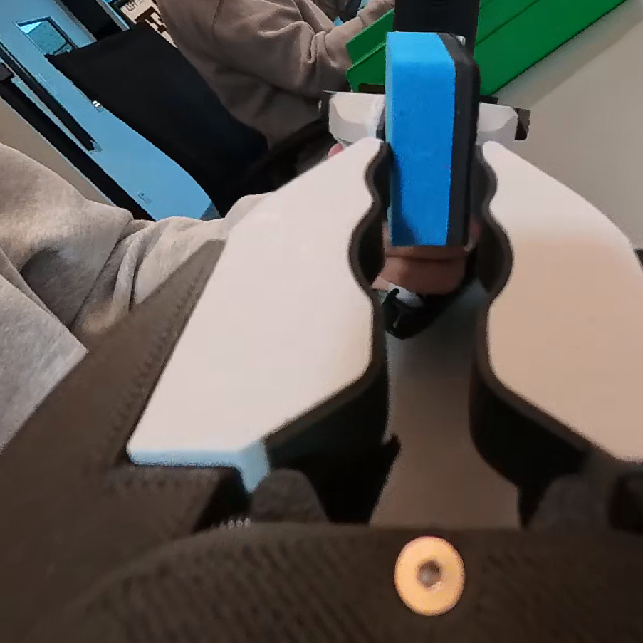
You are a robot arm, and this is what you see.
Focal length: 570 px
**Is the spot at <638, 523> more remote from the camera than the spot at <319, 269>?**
No

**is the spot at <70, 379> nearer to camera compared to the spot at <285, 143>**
Yes

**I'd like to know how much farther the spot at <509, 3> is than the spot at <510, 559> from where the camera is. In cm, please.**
38.8

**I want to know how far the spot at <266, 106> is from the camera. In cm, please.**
116.2

